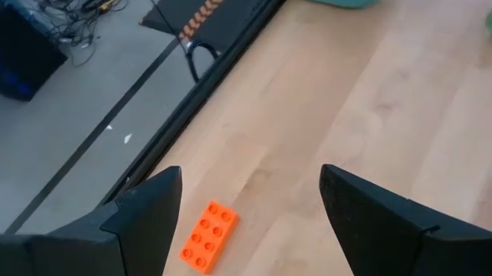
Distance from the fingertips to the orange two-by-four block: 17.2 centimeters.
